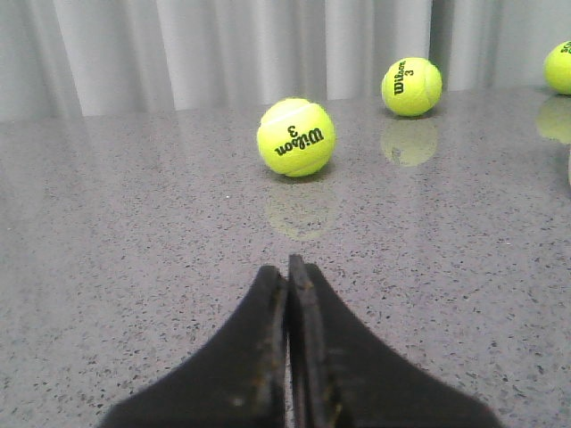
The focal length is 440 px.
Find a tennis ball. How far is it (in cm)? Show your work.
Location: (296, 131)
Opposite edges: (257, 137), (335, 137)
Size in pixels = 335 - 257 = 78 px
Real size ≈ 6.6 cm
Distance from the camera = focal length × real size / size in pixels = 440 × 6.6 / 78 = 37.2 cm
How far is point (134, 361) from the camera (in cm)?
20.8
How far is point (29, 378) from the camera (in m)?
0.205
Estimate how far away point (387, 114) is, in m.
0.553
